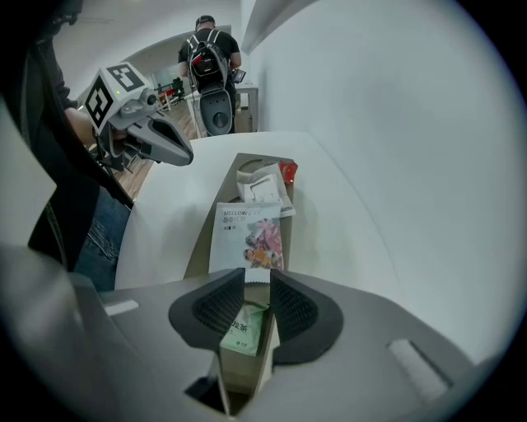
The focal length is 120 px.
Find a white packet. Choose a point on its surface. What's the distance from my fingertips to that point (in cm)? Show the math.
Where the fingertips would meet: pixel (252, 267), depth ~ 10.7 cm
White packet: pixel (245, 233), depth ~ 14.2 cm
Forward = object depth - fingertip depth = 14.2 - 10.7 = 3.5 cm
Right of the fingertips ~ -1.0 cm
Down from the fingertips ~ -2.4 cm
Distance = sqrt(forward**2 + right**2 + down**2) = sqrt(3.5**2 + (-1.0)**2 + (-2.4)**2) = 4.4 cm
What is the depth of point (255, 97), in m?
1.461
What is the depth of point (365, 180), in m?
0.254
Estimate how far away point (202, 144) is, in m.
0.395
